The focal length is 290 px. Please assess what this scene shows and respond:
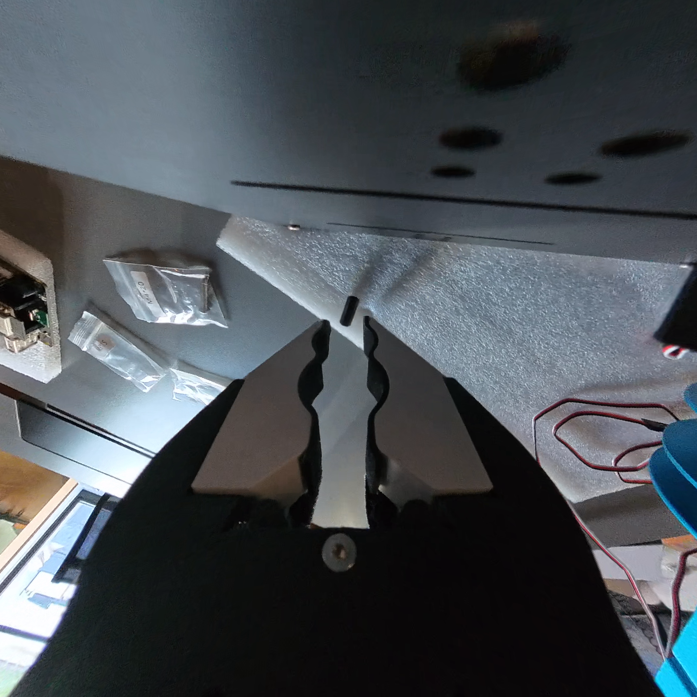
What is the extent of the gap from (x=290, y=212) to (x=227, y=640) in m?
0.085

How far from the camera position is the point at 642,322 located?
0.135 metres

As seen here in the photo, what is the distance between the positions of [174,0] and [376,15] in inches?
0.44

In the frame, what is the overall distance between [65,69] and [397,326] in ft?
0.477

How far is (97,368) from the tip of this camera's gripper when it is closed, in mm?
210

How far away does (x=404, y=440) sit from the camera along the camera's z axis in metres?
0.074

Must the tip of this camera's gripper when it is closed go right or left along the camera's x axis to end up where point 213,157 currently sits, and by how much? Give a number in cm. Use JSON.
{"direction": "left", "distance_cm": 1.6}

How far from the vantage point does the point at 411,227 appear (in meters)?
0.082

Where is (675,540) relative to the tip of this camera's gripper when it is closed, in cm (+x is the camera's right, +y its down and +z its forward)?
(58.8, 35.9, 37.3)

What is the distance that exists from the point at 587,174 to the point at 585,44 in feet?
0.033

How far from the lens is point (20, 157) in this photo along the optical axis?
0.139ft

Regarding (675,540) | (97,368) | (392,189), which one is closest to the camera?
(392,189)

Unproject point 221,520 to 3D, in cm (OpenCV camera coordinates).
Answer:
(-2.5, 3.4, 5.8)

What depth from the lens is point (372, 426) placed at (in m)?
0.079

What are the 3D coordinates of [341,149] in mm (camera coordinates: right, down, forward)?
(-1, -19, 27)

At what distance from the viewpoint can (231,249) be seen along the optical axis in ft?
0.465

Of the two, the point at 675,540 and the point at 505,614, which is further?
the point at 675,540

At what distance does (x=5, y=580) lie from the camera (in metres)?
2.024

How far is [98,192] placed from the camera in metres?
0.141

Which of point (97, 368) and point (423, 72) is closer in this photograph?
point (423, 72)

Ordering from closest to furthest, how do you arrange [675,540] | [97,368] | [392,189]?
[392,189]
[97,368]
[675,540]

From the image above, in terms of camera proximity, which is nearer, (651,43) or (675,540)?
(651,43)

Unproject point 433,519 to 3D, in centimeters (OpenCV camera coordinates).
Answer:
(1.8, 3.7, 6.3)

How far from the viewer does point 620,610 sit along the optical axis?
111.4 centimetres

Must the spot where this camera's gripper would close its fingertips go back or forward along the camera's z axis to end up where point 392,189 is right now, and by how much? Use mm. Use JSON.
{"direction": "back", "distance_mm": 115}

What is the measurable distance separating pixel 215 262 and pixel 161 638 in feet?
0.492

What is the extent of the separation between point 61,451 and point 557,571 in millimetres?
467
